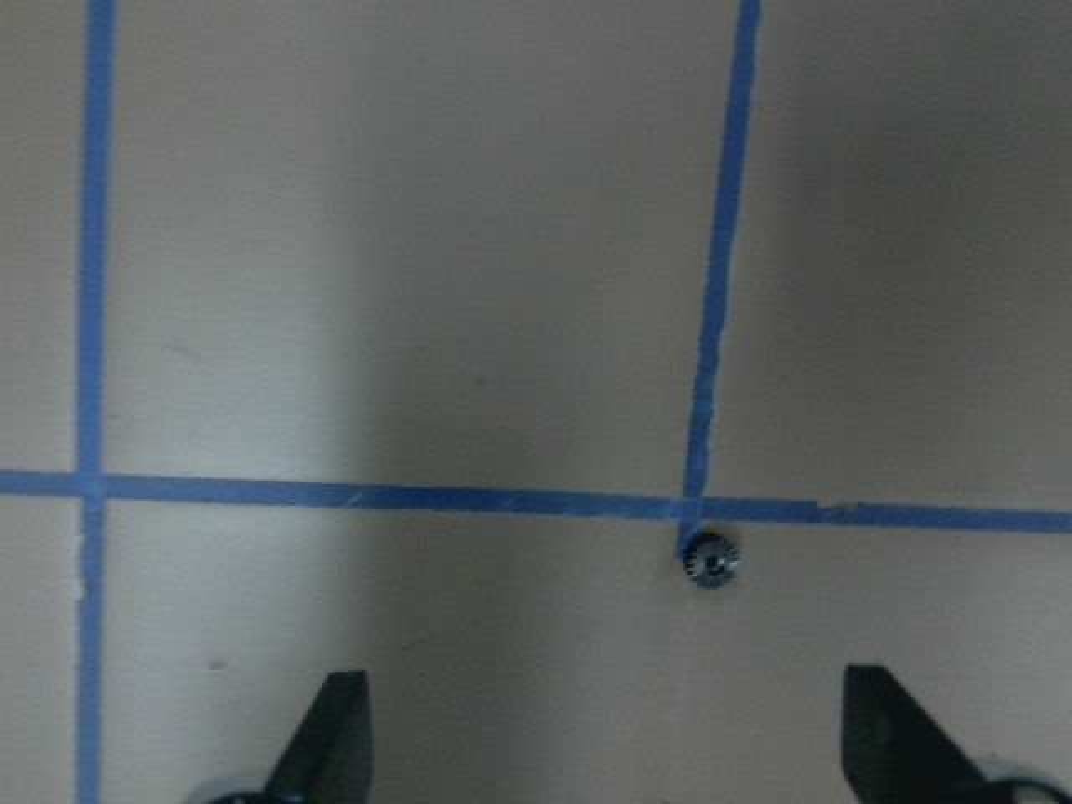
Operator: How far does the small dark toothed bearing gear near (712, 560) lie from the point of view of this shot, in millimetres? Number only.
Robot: 325
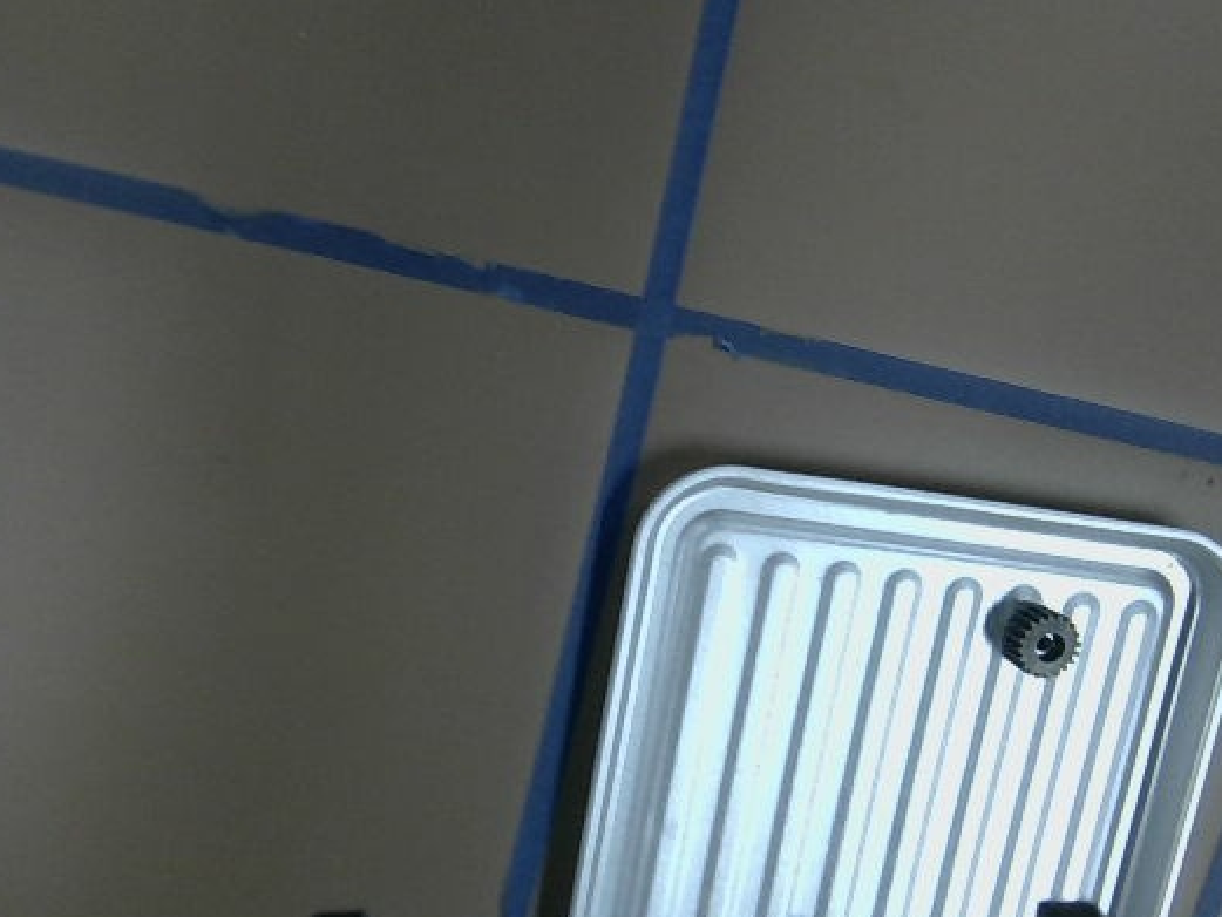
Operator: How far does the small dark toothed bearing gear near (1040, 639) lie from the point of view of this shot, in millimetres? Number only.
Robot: 346
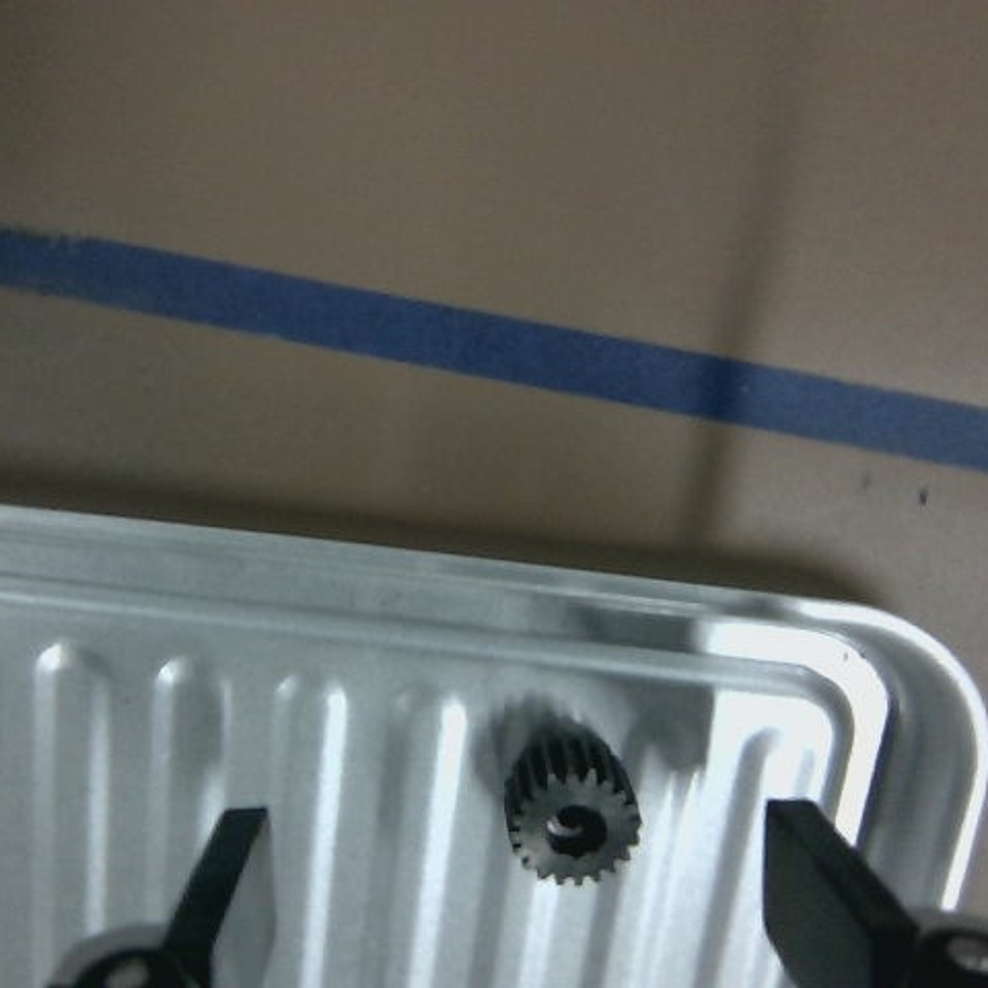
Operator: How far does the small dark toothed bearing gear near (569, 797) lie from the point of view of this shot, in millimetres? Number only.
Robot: 154
